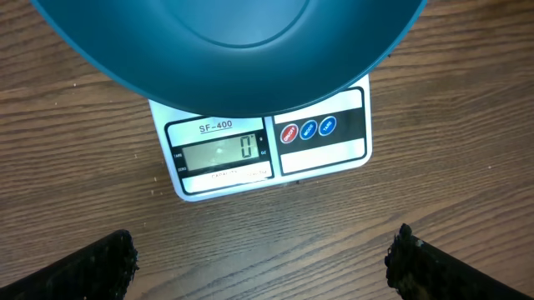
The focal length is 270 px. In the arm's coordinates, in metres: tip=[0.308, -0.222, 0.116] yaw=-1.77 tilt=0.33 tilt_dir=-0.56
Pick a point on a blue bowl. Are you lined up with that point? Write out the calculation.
Blue bowl: at (225, 50)
Spot straight below the gripper: (249, 174)
Error right in the picture ~ -0.016 m
Error up in the picture ~ 0.085 m
Picture right, in the arm's axes = (cos(yaw), sin(yaw)) = (cos(-1.77), sin(-1.77)) = (-0.198, -0.980)
Picture up, in the arm's axes = (-sin(yaw), cos(yaw)) = (0.980, -0.198)
Move = error right * picture right + error up * picture up = -0.016 * (-0.198, -0.980) + 0.085 * (0.980, -0.198) = (0.086, -0.001) m
New position = tip + move = (0.308, -0.222) + (0.086, -0.001) = (0.394, -0.223) m
Length of the move = sqrt(0.086**2 + (-0.001)**2) = 0.086 m
Lined up (within 0.02 m)? 0.086 >= 0.02, so no
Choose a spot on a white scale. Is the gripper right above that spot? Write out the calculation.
White scale: at (267, 142)
Spot straight below the gripper: (249, 174)
Error right in the picture ~ 0.013 m
Error up in the picture ~ 0.024 m
Picture right, in the arm's axes = (cos(yaw), sin(yaw)) = (cos(-1.77), sin(-1.77)) = (-0.198, -0.980)
Picture up, in the arm's axes = (-sin(yaw), cos(yaw)) = (0.980, -0.198)
Move = error right * picture right + error up * picture up = 0.013 * (-0.198, -0.980) + 0.024 * (0.980, -0.198) = (0.021, -0.017) m
New position = tip + move = (0.308, -0.222) + (0.021, -0.017) = (0.329, -0.239) m
Length of the move = sqrt(0.021**2 + (-0.017)**2) = 0.027 m
Lined up (within 0.02 m)? 0.027 >= 0.02, so no
